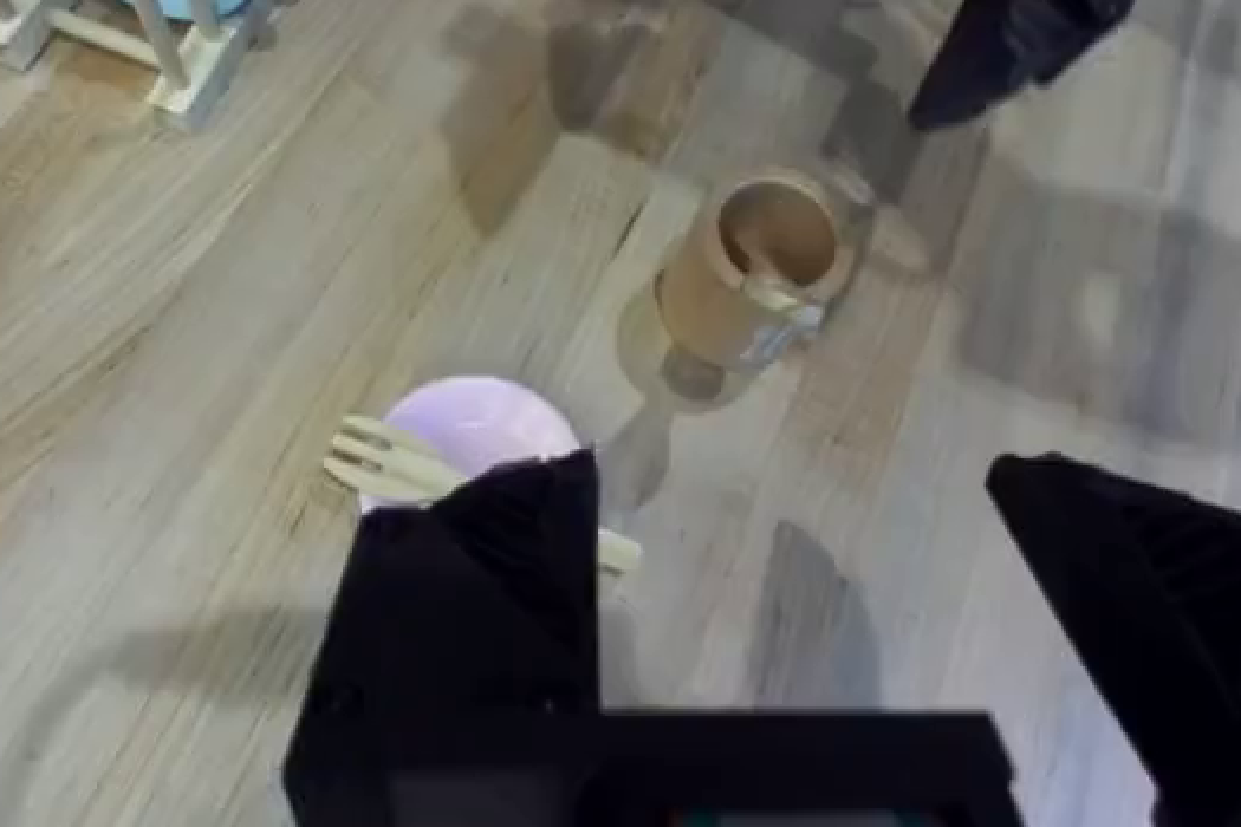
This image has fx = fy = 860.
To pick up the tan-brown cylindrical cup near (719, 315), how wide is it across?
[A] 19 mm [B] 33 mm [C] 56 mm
C
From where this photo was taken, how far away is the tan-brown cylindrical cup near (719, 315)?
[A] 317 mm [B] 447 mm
A
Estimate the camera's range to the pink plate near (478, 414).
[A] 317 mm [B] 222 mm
A
